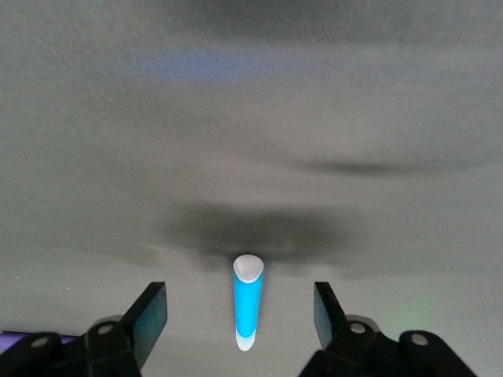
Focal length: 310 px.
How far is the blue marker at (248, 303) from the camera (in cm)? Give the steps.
Physical size ≈ 1.5 cm
Edge pixels: (234, 303), (260, 303)
Size in the image = 260 - 234 = 26 px
Distance = focal length * physical size / size in the image = 310 * 1.5 / 26 = 17.9 cm
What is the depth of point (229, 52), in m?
0.078
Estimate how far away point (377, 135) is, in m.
0.094
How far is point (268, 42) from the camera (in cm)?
7.5
